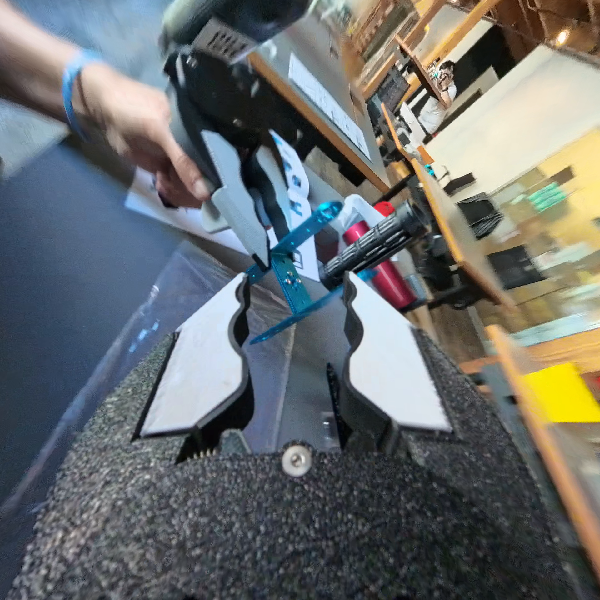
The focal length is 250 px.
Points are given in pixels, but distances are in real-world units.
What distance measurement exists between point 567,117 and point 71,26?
6.07 m

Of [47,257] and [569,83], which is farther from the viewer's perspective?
[569,83]

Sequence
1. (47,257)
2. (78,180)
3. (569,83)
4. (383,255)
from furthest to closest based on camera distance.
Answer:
(569,83)
(383,255)
(78,180)
(47,257)

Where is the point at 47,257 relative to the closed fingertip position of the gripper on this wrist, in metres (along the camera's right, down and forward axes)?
(-0.210, -0.021, 0.058)

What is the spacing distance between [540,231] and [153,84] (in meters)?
5.04

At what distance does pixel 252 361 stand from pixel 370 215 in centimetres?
46.0

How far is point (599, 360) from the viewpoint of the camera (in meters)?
1.71

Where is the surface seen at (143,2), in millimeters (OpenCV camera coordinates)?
(-1096, -2081, 1763)

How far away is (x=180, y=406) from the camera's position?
2.61 inches

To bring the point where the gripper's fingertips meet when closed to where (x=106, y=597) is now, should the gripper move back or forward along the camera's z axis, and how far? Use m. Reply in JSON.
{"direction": "back", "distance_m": 0.116}

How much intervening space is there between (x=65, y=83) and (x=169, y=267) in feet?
0.53

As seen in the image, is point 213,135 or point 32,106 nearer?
point 213,135

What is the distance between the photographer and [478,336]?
3.64m

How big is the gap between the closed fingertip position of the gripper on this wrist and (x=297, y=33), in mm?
1730

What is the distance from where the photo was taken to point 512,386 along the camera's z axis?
1.00m

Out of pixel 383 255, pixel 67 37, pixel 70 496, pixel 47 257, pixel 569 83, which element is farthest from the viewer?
pixel 569 83

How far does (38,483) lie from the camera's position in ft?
0.51

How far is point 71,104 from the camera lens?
0.21m

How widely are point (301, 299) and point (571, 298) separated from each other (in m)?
4.54

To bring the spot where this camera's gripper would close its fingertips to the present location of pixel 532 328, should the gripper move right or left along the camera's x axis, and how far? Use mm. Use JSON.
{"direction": "right", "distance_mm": 3094}

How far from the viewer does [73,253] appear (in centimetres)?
22.3

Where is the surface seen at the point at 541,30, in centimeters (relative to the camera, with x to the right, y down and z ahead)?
(436.3, -487.2, 455.6)

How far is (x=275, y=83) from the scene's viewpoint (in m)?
0.80

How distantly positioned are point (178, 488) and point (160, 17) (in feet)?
9.26

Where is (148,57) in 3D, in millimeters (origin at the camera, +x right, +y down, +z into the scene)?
(-794, -1275, 1321)

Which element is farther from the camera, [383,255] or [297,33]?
[297,33]

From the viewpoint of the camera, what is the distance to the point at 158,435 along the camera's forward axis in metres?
0.06
